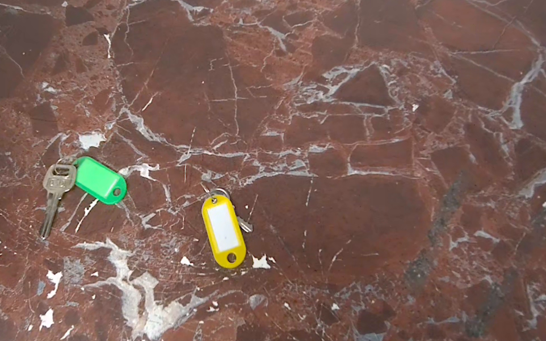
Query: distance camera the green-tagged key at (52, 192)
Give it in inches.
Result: Looks like 10.2in.
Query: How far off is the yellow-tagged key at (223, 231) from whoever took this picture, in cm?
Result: I'd estimate 25.9cm.
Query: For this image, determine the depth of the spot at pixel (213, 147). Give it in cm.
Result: The spot at pixel (213, 147) sits about 28.9cm away.
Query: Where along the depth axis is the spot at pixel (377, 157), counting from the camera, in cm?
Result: About 29.7cm from the camera.
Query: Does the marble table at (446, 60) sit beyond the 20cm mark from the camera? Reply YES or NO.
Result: YES
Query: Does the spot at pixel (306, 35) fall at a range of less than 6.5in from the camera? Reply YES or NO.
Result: NO
